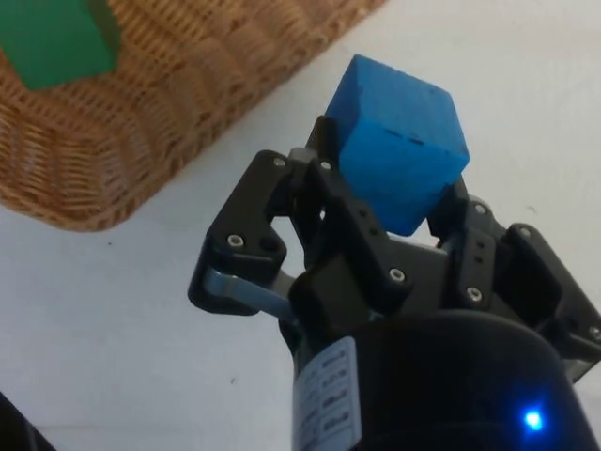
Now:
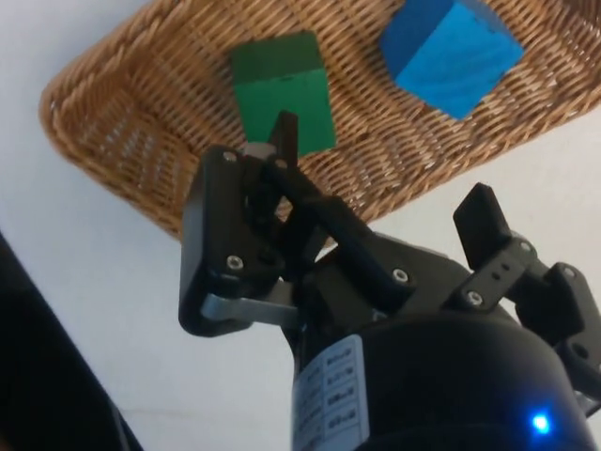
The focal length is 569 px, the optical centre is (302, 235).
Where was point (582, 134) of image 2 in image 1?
[420, 51]
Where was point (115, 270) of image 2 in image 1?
out of view
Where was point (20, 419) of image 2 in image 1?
out of view
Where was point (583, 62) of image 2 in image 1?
out of view
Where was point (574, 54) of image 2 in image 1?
out of view
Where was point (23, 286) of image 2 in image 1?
out of view
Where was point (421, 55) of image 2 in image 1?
out of view
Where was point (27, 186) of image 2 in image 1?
out of view
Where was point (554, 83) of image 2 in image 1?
out of view
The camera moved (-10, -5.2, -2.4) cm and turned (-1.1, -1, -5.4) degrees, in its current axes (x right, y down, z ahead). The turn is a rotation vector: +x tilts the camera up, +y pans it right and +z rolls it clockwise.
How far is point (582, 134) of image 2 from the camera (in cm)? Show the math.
Match in image 1: (420, 51)
Lens distortion: small
Without the rotation = (420, 51) rotated by (1.1, 1, 5.4) degrees = (449, 51)
Shift in x = 449 - 582 = -133 px
Pixels from centre = 449 - 302 = 147 px
Depth = (focal length * move right - pixels from centre * move ahead) / shift = (569 * (-10) - 147 * (-2.4)) / (-133) = (-5690 - (-352.8)) / (-133) = -5337.2 / (-133) = 40.1 cm
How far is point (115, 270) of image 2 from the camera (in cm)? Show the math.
Match in image 1: out of view, so can't triangulate
Depth by eye ≈ 48.0 cm
